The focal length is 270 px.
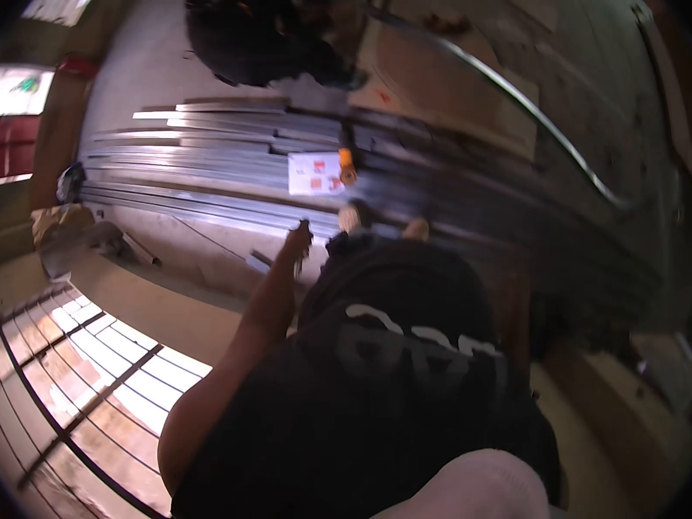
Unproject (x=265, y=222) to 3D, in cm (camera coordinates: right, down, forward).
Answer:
(-43.0, -20.1, 137.5)

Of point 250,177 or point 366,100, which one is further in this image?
point 250,177

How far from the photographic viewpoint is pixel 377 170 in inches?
50.07

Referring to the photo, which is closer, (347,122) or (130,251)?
(347,122)

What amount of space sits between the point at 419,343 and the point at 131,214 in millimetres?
1889

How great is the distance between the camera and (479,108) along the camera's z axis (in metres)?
1.044

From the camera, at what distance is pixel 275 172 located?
4.251 feet

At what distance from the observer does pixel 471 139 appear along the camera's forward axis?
116.8 centimetres

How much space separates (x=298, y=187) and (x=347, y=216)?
0.298m

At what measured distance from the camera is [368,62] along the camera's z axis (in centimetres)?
109.9

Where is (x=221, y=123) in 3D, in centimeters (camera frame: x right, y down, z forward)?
(-69.4, -75.7, 122.1)

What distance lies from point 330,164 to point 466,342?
1.148 metres

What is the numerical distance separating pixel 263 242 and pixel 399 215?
72.9cm

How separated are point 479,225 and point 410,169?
0.463 meters

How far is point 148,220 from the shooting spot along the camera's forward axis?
4.505 feet

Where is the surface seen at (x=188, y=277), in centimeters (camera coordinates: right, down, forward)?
(-99.5, 11.4, 146.1)

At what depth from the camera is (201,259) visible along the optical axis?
1.437 meters

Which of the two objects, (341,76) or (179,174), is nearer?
(341,76)

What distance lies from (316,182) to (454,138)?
29.53 inches

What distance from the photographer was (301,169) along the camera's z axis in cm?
127.5

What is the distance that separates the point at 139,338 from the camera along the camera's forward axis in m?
0.886
